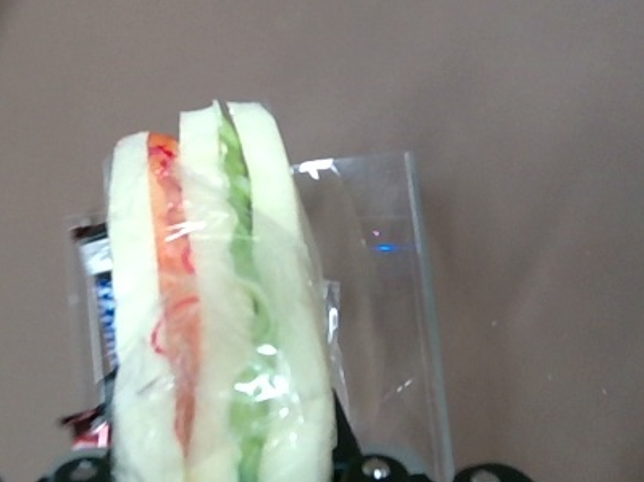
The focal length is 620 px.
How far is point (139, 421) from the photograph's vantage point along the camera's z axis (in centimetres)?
11.1

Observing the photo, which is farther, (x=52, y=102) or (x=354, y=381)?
(x=52, y=102)

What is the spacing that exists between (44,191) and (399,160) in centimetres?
26.6

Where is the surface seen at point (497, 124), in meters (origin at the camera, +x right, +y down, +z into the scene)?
(0.115, -0.077, 0.411)

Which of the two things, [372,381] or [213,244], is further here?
[372,381]

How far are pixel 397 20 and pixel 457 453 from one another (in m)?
0.292

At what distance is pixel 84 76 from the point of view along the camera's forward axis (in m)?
0.454

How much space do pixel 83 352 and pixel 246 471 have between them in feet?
1.261

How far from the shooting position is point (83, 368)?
455mm

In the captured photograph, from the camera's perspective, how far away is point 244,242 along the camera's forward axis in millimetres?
127

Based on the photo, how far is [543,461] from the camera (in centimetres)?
41.1

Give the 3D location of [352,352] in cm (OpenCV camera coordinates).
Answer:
(2.0, 7.4, 42.4)

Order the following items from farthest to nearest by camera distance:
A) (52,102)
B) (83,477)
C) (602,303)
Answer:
1. (52,102)
2. (602,303)
3. (83,477)

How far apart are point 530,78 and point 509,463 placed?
25.0cm

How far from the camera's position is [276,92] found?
17.01 inches

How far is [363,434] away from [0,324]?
0.283 m

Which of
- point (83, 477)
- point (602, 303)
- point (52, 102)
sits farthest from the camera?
point (52, 102)

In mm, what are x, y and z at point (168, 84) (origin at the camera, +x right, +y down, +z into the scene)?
(-112, -115, 444)

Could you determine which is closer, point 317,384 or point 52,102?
point 317,384

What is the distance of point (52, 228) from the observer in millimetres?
458

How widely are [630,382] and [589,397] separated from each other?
0.026m

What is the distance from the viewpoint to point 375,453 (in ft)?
0.413

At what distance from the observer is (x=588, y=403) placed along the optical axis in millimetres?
406
